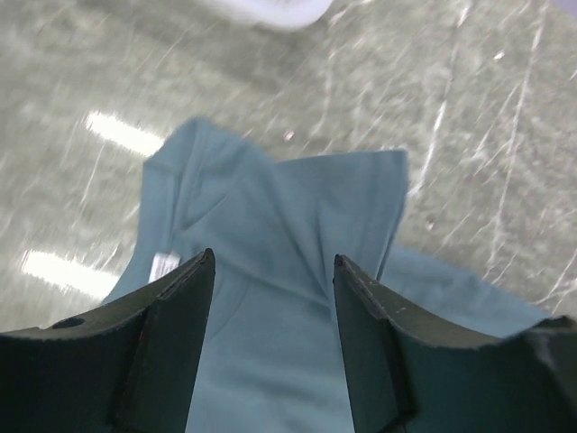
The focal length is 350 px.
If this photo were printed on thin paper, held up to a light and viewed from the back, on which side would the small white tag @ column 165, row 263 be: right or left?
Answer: Right
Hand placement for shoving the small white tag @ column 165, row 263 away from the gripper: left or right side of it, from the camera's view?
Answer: Right
